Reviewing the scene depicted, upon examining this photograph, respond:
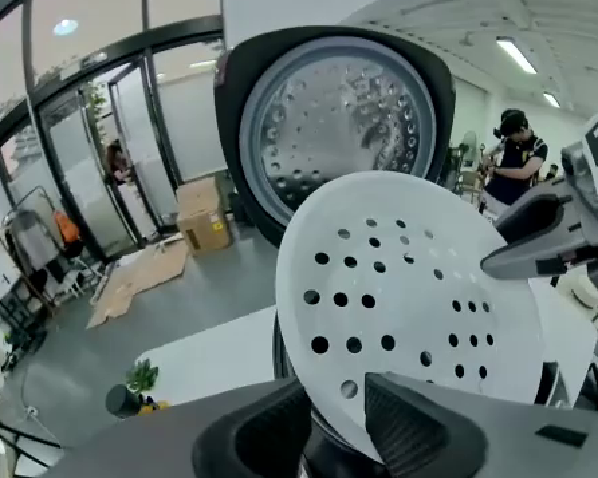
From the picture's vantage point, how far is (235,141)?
0.613ft

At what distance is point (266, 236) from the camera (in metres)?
0.25

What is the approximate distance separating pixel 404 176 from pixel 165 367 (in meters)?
0.52

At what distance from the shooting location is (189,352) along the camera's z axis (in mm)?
394

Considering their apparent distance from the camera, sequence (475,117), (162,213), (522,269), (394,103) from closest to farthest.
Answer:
(522,269) → (394,103) → (162,213) → (475,117)

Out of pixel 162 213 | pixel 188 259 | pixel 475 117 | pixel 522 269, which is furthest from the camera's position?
pixel 475 117

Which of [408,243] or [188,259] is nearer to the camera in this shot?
[408,243]

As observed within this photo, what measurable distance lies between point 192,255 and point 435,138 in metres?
2.51

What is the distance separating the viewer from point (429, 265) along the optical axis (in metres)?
0.14

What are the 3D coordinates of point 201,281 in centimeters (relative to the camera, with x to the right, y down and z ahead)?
(-95.5, 38.9, 189.9)

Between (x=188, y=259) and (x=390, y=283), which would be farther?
(x=188, y=259)

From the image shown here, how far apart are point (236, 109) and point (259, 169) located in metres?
0.06

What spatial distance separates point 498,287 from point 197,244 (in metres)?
2.49

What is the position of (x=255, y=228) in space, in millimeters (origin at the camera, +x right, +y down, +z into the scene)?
(-557, -142, 2639)

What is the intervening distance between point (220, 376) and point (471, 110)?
5991mm

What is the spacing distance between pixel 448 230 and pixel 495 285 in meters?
0.07

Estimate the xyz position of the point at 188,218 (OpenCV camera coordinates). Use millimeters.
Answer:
(-1172, -237, 2107)

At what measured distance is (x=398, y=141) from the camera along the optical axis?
0.727 ft

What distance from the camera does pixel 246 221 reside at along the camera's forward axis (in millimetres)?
2742

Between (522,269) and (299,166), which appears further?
(299,166)

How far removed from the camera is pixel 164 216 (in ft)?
9.01

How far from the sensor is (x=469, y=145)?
3.40 m

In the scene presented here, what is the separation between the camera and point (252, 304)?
5.121ft
